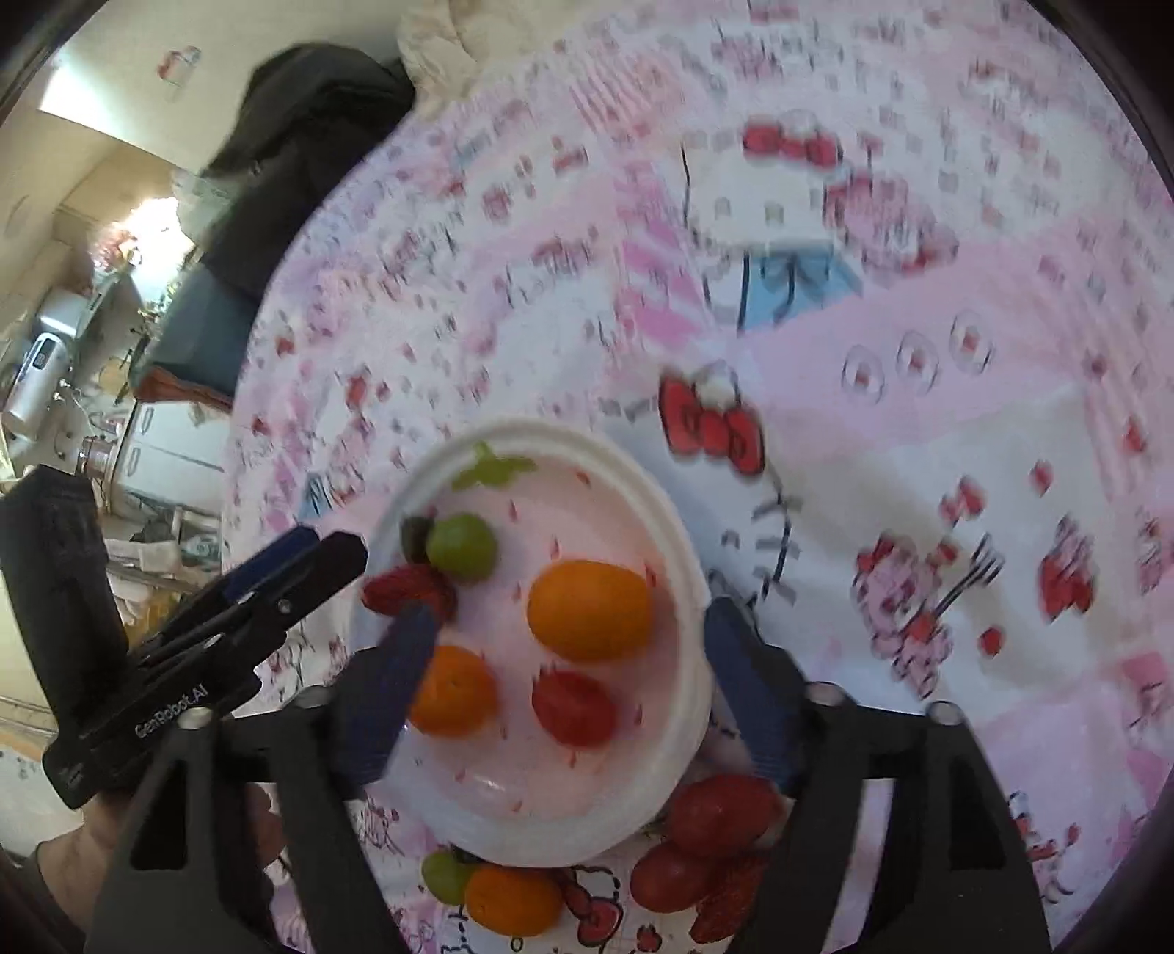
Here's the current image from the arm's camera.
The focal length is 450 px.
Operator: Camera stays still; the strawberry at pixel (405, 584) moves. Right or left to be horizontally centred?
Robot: right
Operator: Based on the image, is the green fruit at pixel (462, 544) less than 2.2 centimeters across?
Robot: no
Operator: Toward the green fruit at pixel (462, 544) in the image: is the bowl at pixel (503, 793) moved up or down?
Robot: up
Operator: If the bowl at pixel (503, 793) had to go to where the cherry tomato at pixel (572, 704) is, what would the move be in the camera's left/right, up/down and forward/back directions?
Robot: 3.1 centimeters right, 6.1 centimeters up and 2.0 centimeters back
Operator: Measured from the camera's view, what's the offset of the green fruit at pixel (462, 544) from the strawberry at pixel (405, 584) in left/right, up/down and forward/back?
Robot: 2.9 centimeters right, 2.0 centimeters up and 0.0 centimeters forward
